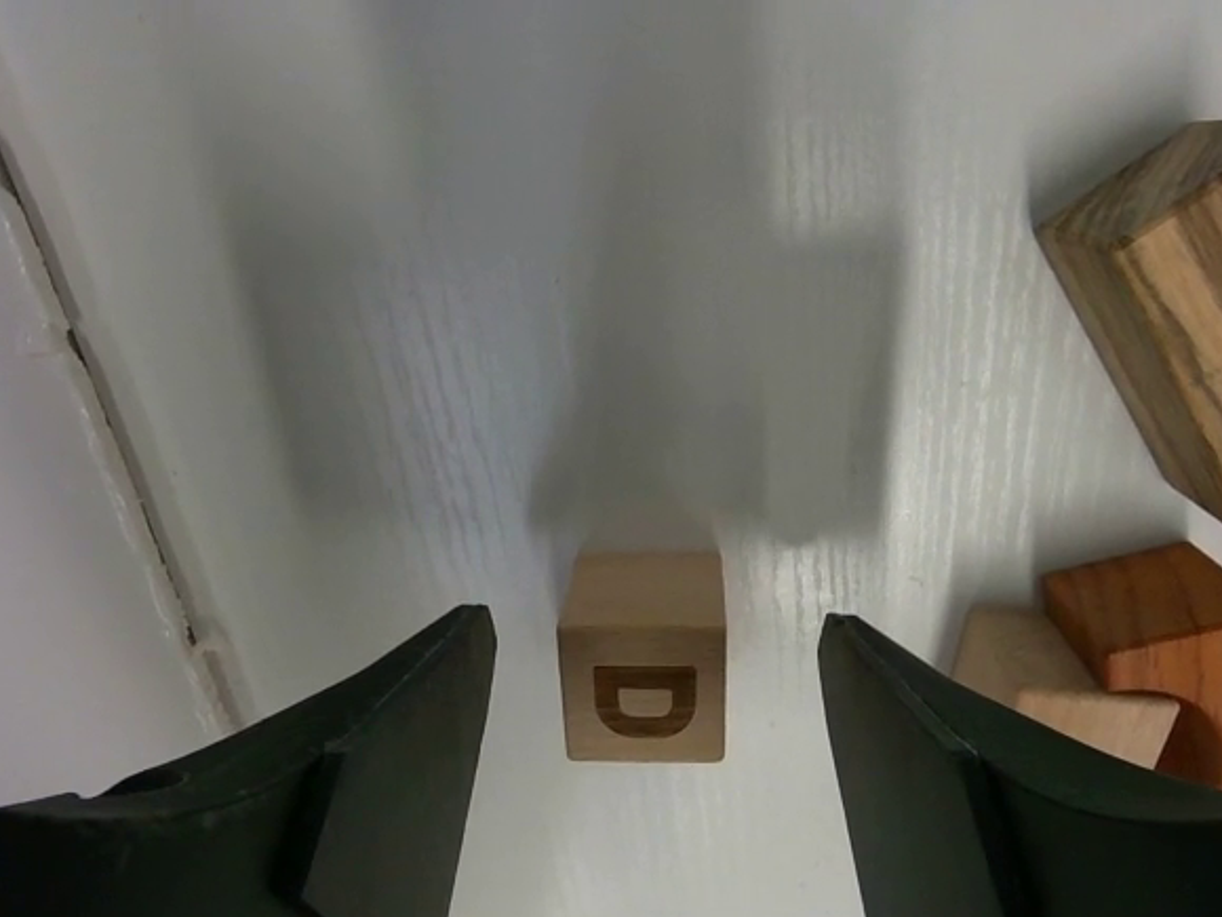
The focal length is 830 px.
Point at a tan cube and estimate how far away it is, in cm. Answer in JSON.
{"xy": [1189, 262], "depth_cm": 11.6}
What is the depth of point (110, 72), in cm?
13.5
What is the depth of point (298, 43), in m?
0.13
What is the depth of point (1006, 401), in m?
0.15
